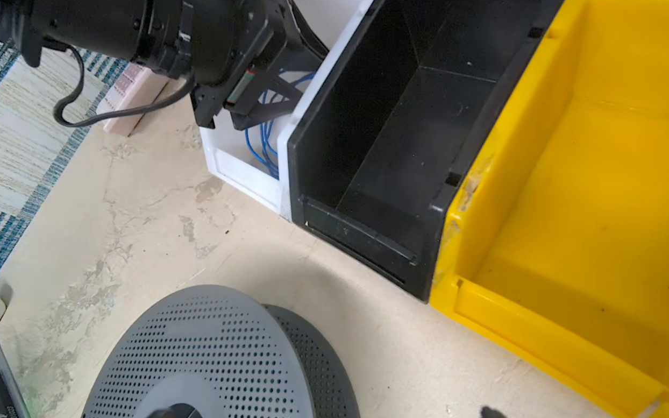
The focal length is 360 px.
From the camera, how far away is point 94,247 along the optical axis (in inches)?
17.51

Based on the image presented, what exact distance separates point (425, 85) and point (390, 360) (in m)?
0.211

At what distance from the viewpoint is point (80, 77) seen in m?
0.571

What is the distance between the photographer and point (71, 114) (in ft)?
1.994

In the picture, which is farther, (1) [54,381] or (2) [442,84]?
(1) [54,381]

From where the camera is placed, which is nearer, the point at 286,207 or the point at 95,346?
the point at 286,207

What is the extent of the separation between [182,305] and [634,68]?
32.5cm

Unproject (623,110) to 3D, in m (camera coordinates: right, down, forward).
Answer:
(0.187, -0.059, 0.244)

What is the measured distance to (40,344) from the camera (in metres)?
0.419

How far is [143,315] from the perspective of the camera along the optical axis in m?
0.269

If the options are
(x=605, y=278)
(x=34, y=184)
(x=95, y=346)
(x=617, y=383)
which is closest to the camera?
(x=617, y=383)

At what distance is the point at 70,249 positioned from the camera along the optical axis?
46.6cm

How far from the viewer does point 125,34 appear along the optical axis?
19.3 centimetres

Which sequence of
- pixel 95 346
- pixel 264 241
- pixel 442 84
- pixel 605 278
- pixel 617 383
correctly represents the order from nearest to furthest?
1. pixel 617 383
2. pixel 605 278
3. pixel 442 84
4. pixel 264 241
5. pixel 95 346

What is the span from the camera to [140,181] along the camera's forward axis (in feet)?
1.490

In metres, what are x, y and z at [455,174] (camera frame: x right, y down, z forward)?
(0.062, -0.016, 0.191)

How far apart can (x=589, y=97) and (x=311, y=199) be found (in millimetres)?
201

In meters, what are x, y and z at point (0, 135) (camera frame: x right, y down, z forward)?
(-0.511, -0.104, 0.547)

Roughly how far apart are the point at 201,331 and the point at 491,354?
18.7 centimetres

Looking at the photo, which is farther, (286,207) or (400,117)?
(400,117)

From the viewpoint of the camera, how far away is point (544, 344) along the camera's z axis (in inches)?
7.07

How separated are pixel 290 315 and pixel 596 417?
201 mm

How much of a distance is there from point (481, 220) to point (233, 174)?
208 mm
